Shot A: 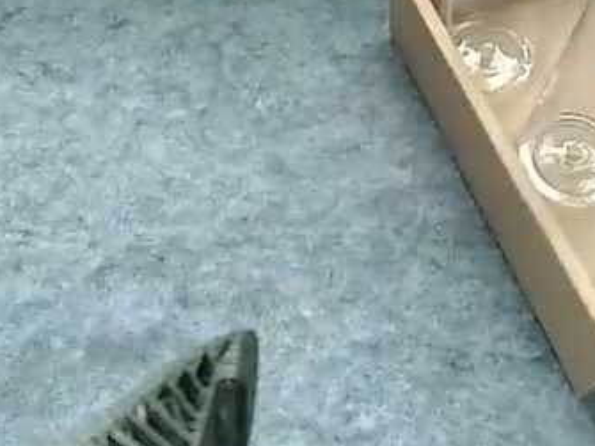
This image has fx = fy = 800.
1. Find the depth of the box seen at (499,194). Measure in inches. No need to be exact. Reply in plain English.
10 inches from the camera.
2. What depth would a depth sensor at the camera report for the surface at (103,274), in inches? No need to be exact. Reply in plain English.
Roughly 11 inches from the viewpoint.
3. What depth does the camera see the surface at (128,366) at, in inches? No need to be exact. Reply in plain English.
Around 10 inches.
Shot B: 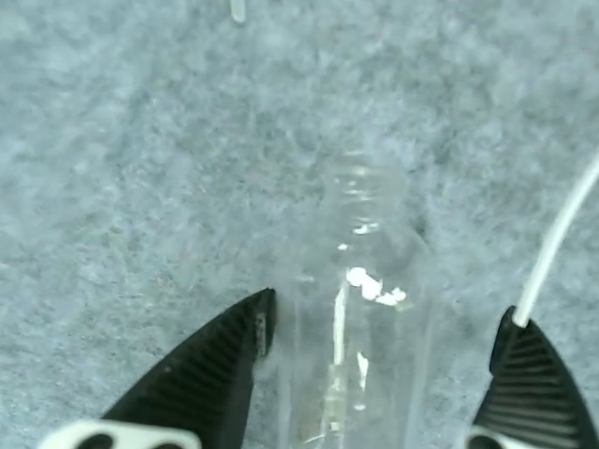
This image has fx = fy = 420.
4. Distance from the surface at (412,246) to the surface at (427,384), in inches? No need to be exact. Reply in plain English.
Best guess: 2 inches.
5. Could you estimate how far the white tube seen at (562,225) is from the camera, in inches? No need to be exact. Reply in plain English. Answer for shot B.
Estimated at 5 inches.
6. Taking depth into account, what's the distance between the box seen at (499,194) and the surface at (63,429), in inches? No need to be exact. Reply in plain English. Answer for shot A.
I'd say 6 inches.
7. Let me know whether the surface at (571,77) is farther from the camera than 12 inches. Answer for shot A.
no
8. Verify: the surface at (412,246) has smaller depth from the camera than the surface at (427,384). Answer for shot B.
yes
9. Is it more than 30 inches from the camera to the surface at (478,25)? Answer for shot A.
no
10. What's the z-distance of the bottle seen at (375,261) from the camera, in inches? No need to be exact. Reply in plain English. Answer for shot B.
5 inches or so.
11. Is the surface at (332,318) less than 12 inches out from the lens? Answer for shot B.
yes
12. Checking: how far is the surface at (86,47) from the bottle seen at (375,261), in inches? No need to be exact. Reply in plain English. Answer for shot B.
About 4 inches apart.
